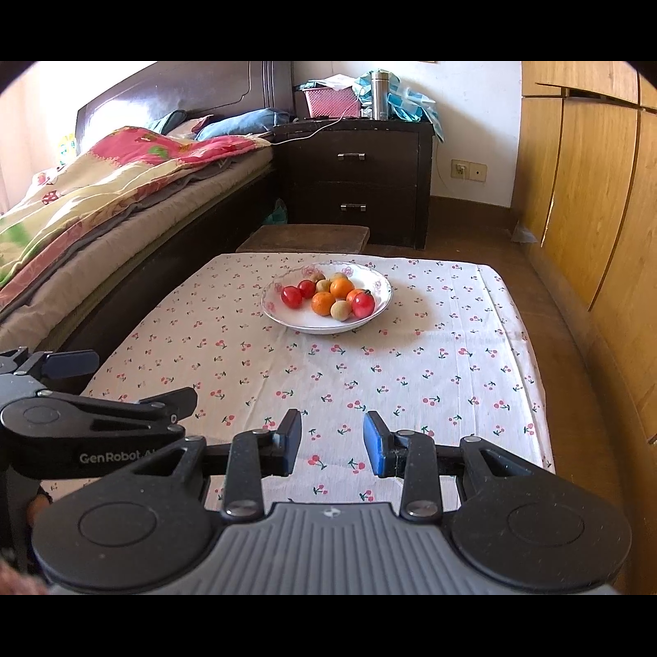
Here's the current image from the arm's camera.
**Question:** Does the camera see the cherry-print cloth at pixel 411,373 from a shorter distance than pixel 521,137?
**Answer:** yes

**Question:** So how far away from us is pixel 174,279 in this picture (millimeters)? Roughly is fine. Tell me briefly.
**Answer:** Roughly 572 mm.

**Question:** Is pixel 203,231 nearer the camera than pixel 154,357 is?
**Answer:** no

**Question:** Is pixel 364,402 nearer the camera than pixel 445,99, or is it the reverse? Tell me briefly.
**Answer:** Looks like pixel 364,402.

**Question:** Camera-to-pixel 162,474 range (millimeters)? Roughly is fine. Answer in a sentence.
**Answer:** The depth is 72 mm.

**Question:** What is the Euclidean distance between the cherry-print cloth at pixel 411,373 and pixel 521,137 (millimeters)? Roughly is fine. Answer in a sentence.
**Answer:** My estimate is 1351 mm.

